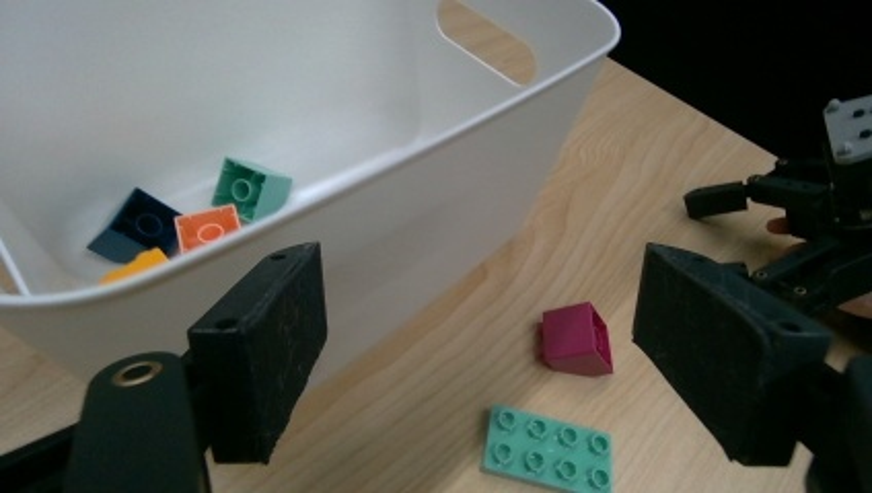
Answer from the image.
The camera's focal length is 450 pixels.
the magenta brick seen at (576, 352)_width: 4.0 cm.
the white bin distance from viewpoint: 31.8 cm.
